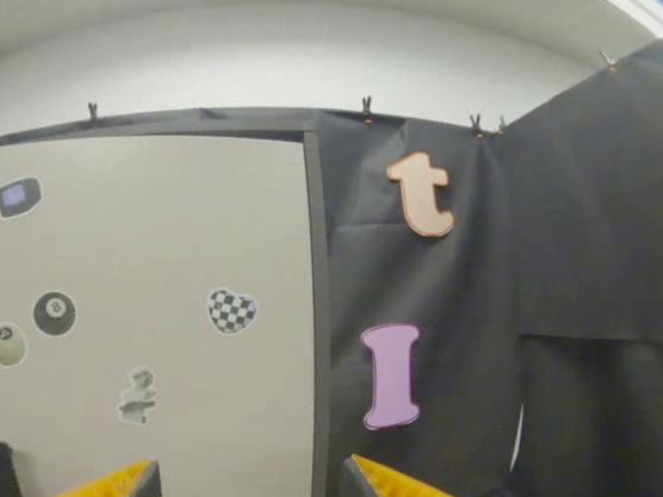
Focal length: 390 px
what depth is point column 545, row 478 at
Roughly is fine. 83 centimetres
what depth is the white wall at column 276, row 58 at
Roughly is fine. 125 centimetres
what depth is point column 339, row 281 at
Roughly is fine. 102 centimetres
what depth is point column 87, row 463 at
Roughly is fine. 29 centimetres
